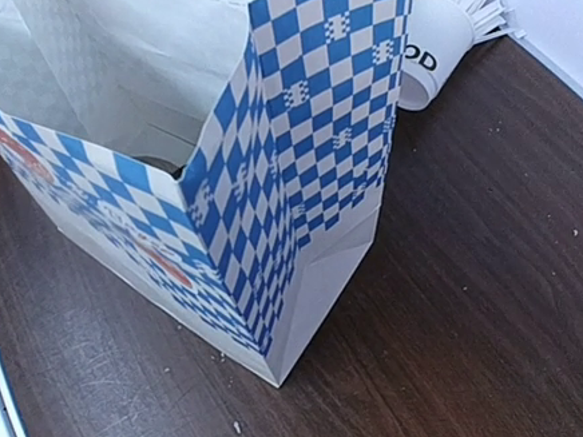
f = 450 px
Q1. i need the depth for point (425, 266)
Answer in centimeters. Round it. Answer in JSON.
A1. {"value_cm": 38}

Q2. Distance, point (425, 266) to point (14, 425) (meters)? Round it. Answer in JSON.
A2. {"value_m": 0.41}

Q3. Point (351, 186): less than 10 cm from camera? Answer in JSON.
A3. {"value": false}

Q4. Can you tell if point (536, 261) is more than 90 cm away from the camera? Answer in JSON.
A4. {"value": false}

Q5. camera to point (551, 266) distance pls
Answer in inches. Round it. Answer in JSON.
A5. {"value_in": 15}

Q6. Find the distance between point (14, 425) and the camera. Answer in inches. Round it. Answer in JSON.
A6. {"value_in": 13}

